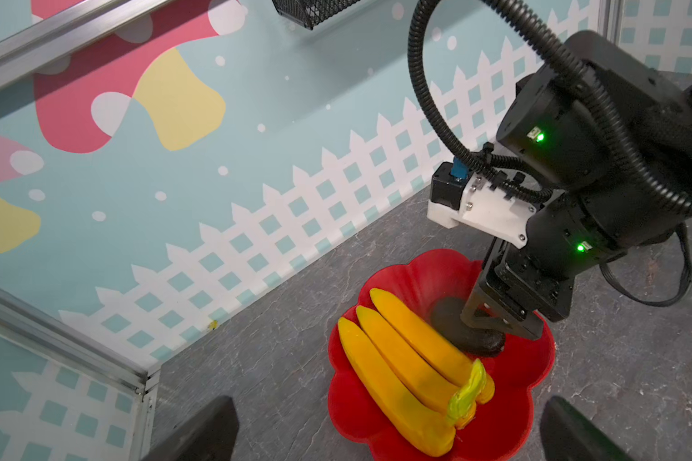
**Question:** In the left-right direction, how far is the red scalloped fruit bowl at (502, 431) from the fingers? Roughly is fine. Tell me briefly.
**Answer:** My estimate is 106 millimetres to the right.

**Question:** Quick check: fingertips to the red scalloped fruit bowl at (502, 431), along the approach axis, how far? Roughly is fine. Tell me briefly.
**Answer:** 109 millimetres from the fingertips.

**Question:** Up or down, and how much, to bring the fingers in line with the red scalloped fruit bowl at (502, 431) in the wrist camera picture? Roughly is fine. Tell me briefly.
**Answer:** Around 175 millimetres down, I think.

